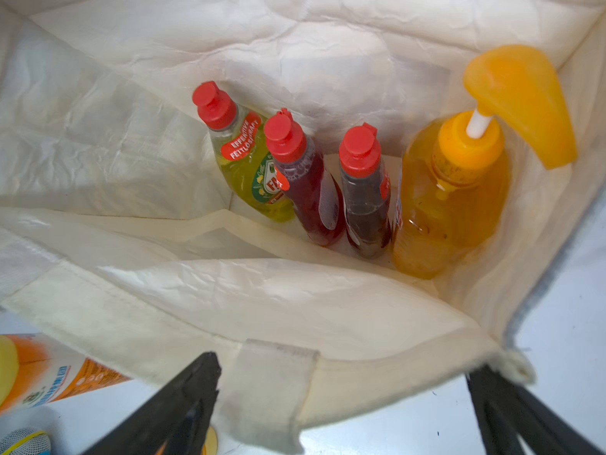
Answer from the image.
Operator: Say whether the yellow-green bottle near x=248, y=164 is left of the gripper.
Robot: yes
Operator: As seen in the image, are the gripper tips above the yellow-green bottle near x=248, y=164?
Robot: no
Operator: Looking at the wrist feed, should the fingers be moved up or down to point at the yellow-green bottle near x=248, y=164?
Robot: up
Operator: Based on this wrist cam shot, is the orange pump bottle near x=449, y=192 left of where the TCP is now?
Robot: no
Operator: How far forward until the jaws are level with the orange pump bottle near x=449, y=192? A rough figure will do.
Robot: 10 cm
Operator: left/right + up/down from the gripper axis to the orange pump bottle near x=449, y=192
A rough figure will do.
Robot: right: 7 cm, then up: 3 cm
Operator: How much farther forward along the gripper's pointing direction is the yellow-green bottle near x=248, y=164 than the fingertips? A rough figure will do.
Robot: 19 cm
